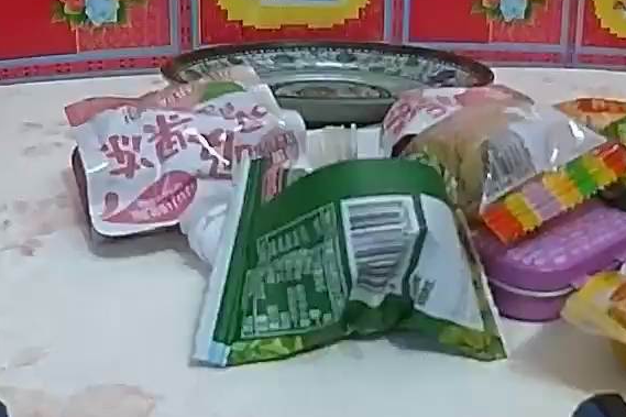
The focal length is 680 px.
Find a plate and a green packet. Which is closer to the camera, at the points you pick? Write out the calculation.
Plate: at (353, 78), depth ≈ 39.6 cm
Green packet: at (353, 247), depth ≈ 13.7 cm
Compare the depths: 13.7 < 39.6
Answer: green packet
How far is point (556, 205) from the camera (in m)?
0.156
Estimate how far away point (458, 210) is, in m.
0.151
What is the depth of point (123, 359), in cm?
14.5
